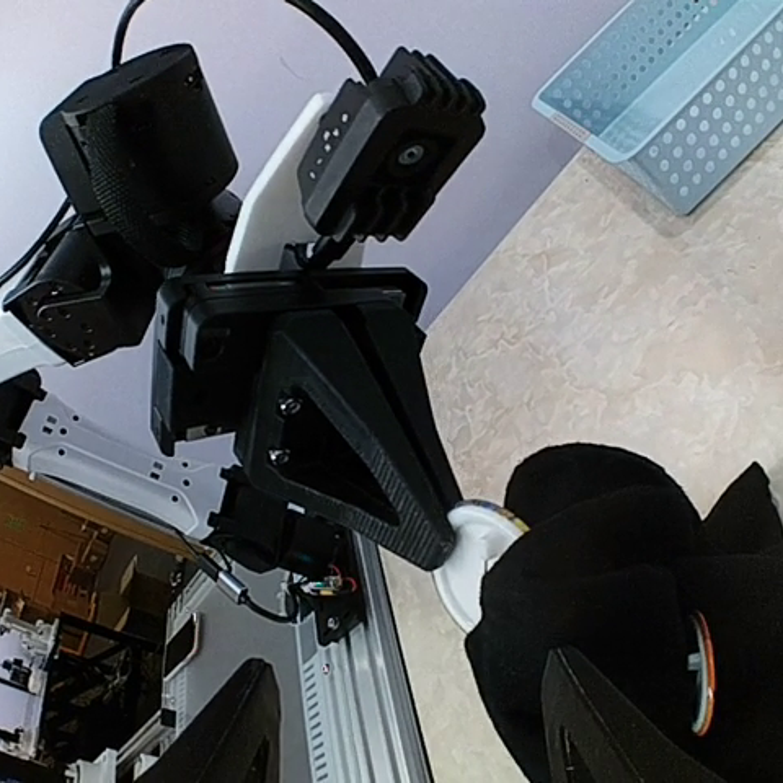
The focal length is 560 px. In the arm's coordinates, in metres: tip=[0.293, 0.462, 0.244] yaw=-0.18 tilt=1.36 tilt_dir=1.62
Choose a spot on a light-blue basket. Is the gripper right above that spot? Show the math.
Light-blue basket: pixel (744, 56)
Spot straight below the gripper: (747, 733)
Gap right in the picture ≈ 0.229 m
Gap up in the picture ≈ 0.338 m
Picture right, in the arm's axes = (cos(yaw), sin(yaw)) = (cos(-0.18), sin(-0.18)) = (0.984, -0.179)
Picture up, in the arm's axes = (-sin(yaw), cos(yaw)) = (0.179, 0.984)
Move = gap right × picture right + gap up × picture up = 0.229 × (0.984, -0.179) + 0.338 × (0.179, 0.984) = (0.286, 0.292) m
New position = tip + move = (0.293, 0.462) + (0.286, 0.292) = (0.579, 0.754) m
Distance to move = √(0.286² + 0.292²) = 0.409 m
Lined up (within 0.02 m)? 0.409 ≥ 0.02, so no
